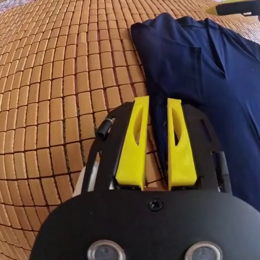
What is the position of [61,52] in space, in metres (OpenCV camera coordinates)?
(-0.158, -0.154, 0.252)

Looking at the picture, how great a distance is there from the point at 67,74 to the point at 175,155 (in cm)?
24.9

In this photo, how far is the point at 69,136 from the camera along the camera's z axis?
211 mm

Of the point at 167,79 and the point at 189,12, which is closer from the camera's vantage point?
the point at 167,79

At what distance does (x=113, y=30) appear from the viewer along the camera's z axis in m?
0.279

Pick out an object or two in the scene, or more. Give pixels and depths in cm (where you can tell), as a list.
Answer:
- bed (23,92)
- navy shirt (226,101): 23.6 cm

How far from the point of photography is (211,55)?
0.279m

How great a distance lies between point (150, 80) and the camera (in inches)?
9.57

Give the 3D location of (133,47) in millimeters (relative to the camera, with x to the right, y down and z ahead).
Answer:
(2, -179, 266)

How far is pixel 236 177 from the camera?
19.7cm

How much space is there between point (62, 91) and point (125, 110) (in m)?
0.180

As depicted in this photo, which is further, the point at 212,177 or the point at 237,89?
the point at 237,89

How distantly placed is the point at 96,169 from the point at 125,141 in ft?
0.078

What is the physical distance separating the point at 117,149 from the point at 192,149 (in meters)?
0.043

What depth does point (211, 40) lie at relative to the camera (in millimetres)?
292

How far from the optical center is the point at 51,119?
0.216m

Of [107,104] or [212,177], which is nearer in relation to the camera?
[212,177]

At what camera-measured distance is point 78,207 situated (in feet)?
0.186
